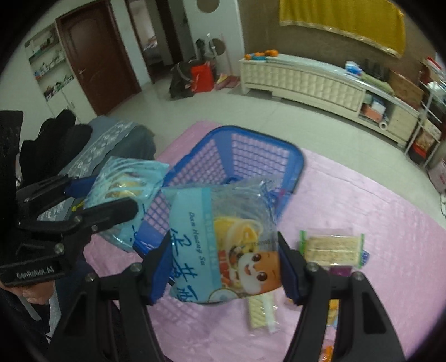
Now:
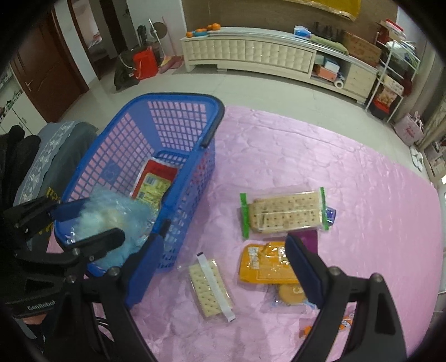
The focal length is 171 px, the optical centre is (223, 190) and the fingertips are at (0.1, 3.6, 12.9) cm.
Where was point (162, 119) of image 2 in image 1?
[243, 152]
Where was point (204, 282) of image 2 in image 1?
[259, 299]
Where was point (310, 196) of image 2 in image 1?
[352, 240]
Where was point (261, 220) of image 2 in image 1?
[313, 254]
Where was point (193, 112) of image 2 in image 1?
[274, 153]
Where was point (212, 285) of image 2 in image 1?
[265, 302]
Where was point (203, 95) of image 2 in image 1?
[287, 141]
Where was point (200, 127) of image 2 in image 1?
[278, 168]
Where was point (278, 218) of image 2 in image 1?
[326, 254]
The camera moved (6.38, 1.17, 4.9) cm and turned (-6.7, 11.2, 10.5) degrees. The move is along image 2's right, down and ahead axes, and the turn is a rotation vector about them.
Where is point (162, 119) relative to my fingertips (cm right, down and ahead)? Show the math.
Match in image 1: (243, 152)
Lens distortion: too large to triangulate
Estimated depth: about 26.4 cm
Right of the camera: about -10.4 cm
Down from the camera: about -12.2 cm
From the fingertips = (right, down, depth) - fingertips = (-10.4, -12.2, 26.4) - (0.1, 3.6, 12.9) = (-10.5, -15.8, 13.5) cm
Would the fingertips close on that exact spot? no
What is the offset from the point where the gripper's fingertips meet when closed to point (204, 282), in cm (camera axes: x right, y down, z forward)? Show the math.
Match in image 1: (259, 299)
Lens distortion: too large to triangulate
Estimated depth: about 21.0 cm
Right of the camera: about -2.6 cm
Down from the camera: about 12.7 cm
From the fingertips = (right, down, depth) - fingertips = (-2.6, 12.7, 21.0) - (0.1, 3.6, 12.9) = (-2.7, 9.1, 8.1) cm
Would the fingertips close on that exact spot? no
